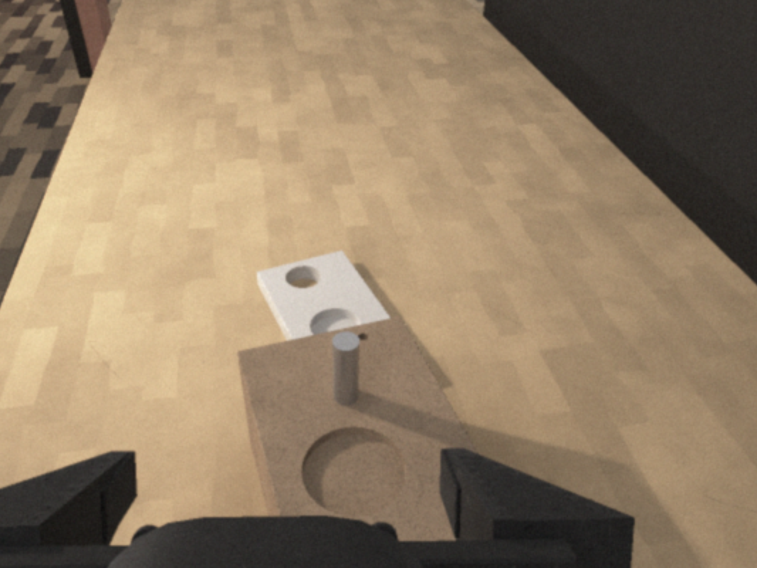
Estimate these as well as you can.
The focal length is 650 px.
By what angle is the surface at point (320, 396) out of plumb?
Roughly 90°.

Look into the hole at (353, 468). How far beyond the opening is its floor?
Roughly 0.5 centimeters.

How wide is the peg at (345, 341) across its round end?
Roughly 1.2 centimeters.

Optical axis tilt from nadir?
Roughly 51°.

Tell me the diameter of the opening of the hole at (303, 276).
Roughly 2.7 centimeters.

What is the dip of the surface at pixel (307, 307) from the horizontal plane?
Roughly 0°.

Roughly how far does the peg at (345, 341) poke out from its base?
Roughly 3.7 centimeters.

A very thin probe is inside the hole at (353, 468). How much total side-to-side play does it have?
Roughly 4.6 centimeters.

